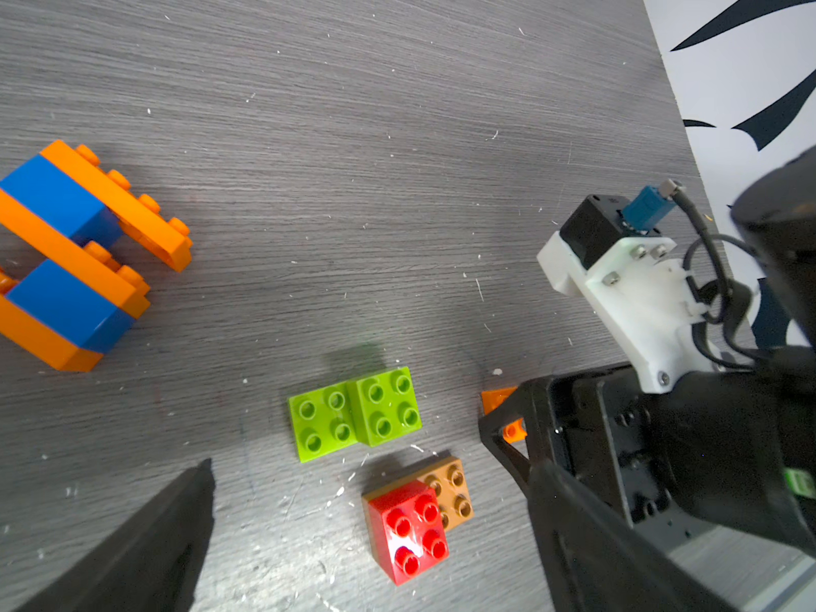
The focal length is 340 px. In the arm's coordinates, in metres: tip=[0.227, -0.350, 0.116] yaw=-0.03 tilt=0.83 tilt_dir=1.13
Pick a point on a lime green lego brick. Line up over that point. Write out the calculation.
Lime green lego brick: at (321, 413)
Where the gripper would land: (288, 446)
Error right in the image ≈ 0.015 m
Error up in the image ≈ 0.016 m
Image right, in the arm's axes = (cos(yaw), sin(yaw)) = (cos(-0.03), sin(-0.03)) = (1.000, -0.030)
Image up, in the arm's axes = (-sin(yaw), cos(yaw)) = (0.030, 1.000)
Move = error right · image right + error up · image up = 0.015 · (1.000, -0.030) + 0.016 · (0.030, 1.000) = (0.015, 0.016) m
New position = tip + move = (0.227, -0.350) + (0.015, 0.016) = (0.242, -0.334) m
Distance to move = √(0.015² + 0.016²) = 0.022 m
Lined up to begin with (within 0.02 m)? 0.022 ≥ 0.02, so no
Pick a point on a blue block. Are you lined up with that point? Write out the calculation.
Blue block: at (52, 296)
Where the gripper would land: (288, 446)
Error right in the image ≈ -0.103 m
Error up in the image ≈ 0.060 m
Image right, in the arm's axes = (cos(yaw), sin(yaw)) = (cos(-0.03), sin(-0.03)) = (1.000, -0.030)
Image up, in the arm's axes = (-sin(yaw), cos(yaw)) = (0.030, 1.000)
Move = error right · image right + error up · image up = -0.103 · (1.000, -0.030) + 0.060 · (0.030, 1.000) = (-0.101, 0.063) m
New position = tip + move = (0.227, -0.350) + (-0.101, 0.063) = (0.126, -0.287) m
Distance to move = √((-0.101)² + 0.063²) = 0.119 m
Lined up (within 0.02 m)? 0.119 ≥ 0.02, so no
